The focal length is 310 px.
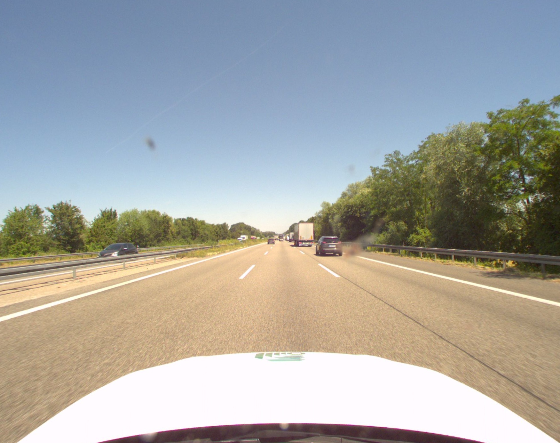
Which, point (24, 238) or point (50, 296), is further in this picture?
point (24, 238)

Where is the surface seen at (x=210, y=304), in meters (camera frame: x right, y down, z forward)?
(-1.59, 1.89, 7.00)

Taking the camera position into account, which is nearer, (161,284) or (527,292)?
(527,292)

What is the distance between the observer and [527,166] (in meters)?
17.8

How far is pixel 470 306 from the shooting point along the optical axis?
255 inches

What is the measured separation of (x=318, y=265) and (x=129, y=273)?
9.27 metres

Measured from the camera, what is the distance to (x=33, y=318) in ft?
19.4

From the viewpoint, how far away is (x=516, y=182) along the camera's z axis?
2044 centimetres

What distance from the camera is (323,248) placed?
2401 centimetres

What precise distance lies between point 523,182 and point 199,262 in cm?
2015

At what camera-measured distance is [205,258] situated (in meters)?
24.8

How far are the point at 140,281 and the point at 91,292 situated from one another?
2.19m

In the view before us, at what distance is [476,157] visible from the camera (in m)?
22.0

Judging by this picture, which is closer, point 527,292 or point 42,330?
point 42,330

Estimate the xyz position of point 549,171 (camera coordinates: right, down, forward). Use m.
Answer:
(13.03, -2.38, 15.30)

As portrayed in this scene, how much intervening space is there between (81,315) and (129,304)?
1.13 meters

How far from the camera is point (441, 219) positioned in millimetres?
24360

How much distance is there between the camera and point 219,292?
8842mm

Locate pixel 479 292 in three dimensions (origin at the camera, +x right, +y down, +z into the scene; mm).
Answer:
(5299, 1860, 8251)

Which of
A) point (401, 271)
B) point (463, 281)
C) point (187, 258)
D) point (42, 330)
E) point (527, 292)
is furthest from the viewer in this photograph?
point (187, 258)

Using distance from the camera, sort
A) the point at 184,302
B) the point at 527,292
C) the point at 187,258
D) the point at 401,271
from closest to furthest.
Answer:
1. the point at 184,302
2. the point at 527,292
3. the point at 401,271
4. the point at 187,258

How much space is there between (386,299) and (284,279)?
4535 millimetres

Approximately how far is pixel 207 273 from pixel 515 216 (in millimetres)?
17783
